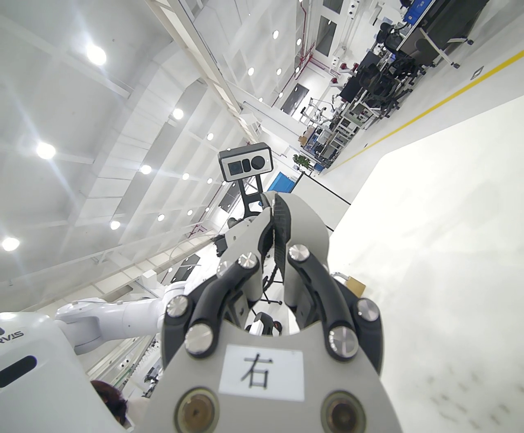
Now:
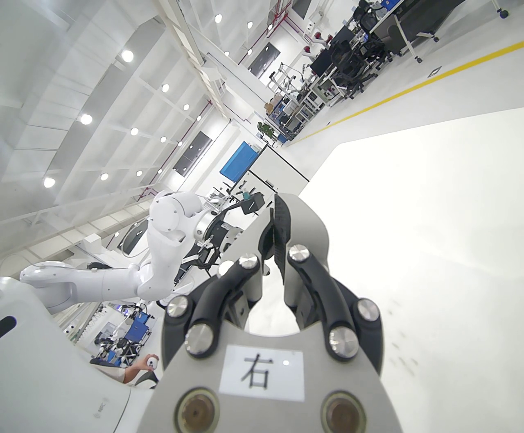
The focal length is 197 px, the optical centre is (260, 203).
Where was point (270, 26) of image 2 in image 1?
[297, 69]
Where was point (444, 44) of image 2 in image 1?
[481, 44]
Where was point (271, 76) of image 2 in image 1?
[302, 111]
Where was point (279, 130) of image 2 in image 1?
[315, 159]
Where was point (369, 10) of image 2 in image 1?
[392, 31]
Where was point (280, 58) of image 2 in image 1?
[309, 95]
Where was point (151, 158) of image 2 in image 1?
[200, 198]
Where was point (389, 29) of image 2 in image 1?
[416, 44]
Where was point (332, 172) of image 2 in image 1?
[381, 185]
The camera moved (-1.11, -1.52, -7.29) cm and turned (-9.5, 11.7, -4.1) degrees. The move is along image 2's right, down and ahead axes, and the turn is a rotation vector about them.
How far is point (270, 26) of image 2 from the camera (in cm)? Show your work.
Same point in image 1: (297, 69)
Lens distortion: too large to triangulate
Estimated depth ≈ 554.0 cm
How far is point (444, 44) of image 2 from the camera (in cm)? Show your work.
Same point in image 1: (481, 44)
Lens distortion: too large to triangulate
Estimated depth ≈ 200.4 cm
